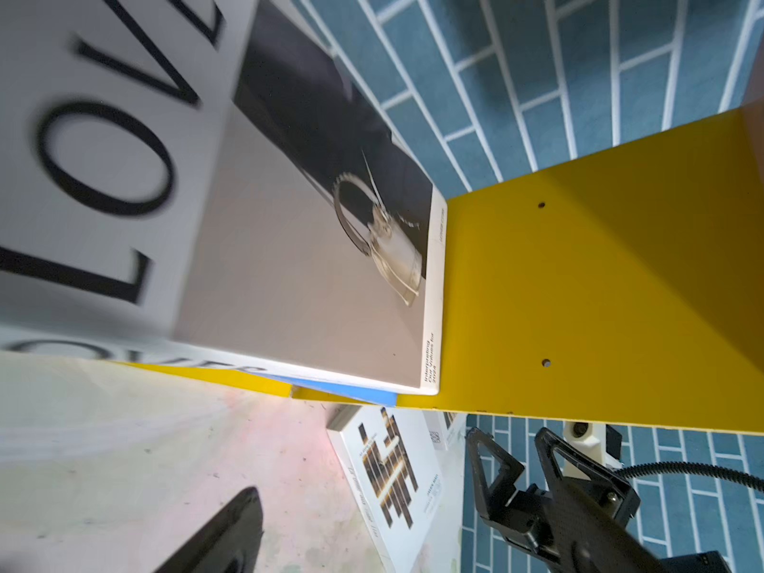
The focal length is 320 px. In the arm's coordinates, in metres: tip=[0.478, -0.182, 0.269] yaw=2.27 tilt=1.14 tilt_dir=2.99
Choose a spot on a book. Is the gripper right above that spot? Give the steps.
Book: pixel (381, 442)
Spot straight below the gripper: (84, 430)
Gap right in the picture ~ 0.313 m
Gap up in the picture ~ -0.057 m
Picture right, in the arm's axes = (cos(yaw), sin(yaw)) = (cos(2.27), sin(2.27)) = (-0.644, 0.765)
Picture up, in the arm's axes = (-sin(yaw), cos(yaw)) = (-0.765, -0.644)
Move = gap right * picture right + gap up * picture up = 0.313 * (-0.644, 0.765) + (-0.057) * (-0.765, -0.644) = (-0.158, 0.276) m
Goal = tip + move = (0.478, -0.182) + (-0.158, 0.276) = (0.320, 0.094) m
Distance to move = sqrt((-0.158)**2 + 0.276**2) = 0.318 m
Lined up (within 0.02 m)? 0.318 >= 0.02, so no
